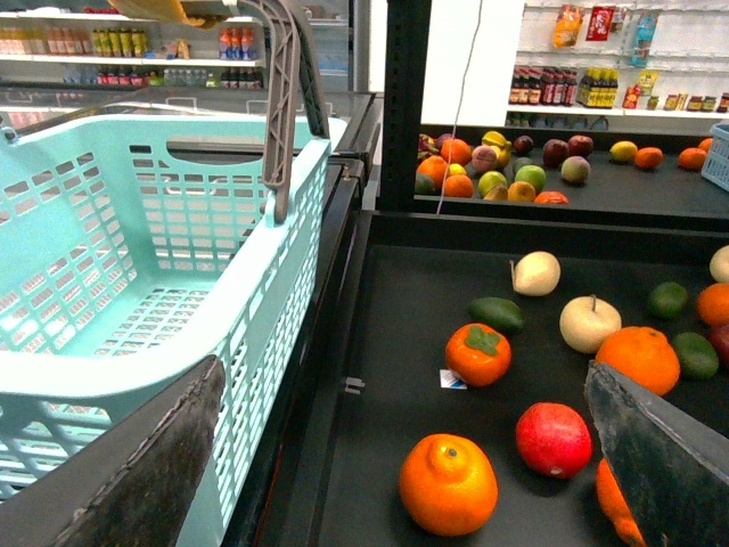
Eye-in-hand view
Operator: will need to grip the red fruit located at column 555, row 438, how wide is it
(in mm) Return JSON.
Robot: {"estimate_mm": 80}
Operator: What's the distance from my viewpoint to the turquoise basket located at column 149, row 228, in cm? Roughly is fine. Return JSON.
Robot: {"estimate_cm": 52}
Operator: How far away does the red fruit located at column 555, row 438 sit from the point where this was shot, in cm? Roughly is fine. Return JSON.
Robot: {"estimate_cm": 49}
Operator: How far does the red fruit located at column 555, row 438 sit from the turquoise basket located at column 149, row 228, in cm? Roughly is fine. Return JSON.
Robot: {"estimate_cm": 51}
